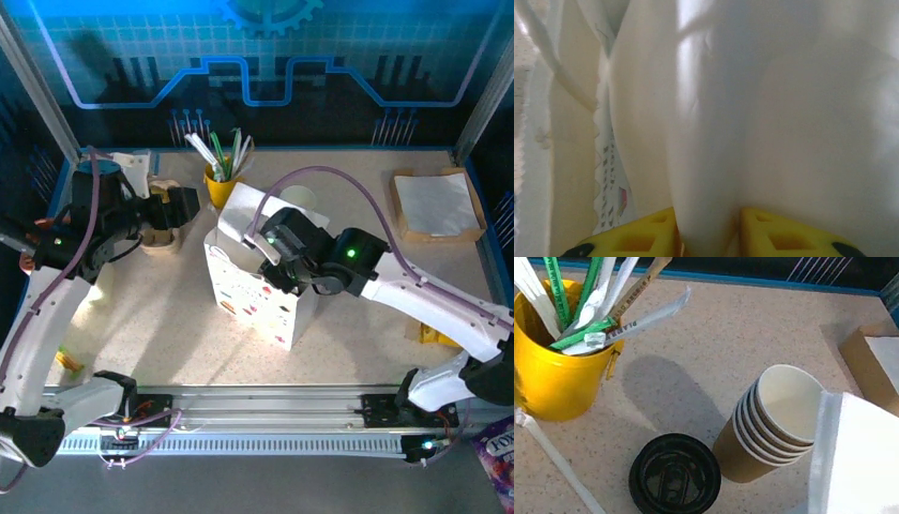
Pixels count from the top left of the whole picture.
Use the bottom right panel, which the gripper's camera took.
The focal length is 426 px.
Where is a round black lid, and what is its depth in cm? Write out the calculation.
Pixel: (674, 478)
Endpoints: (638, 454), (711, 506)
Apparent size = sqrt((711 - 638)^2 + (506 - 454)^2) = 90 px
True size ≈ 9.0 cm
Depth = focal length * true size / apparent size = 426 * 9.0 / 90 = 42.6 cm
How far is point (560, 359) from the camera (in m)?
0.362
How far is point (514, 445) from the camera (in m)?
0.419
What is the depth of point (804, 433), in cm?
45.2
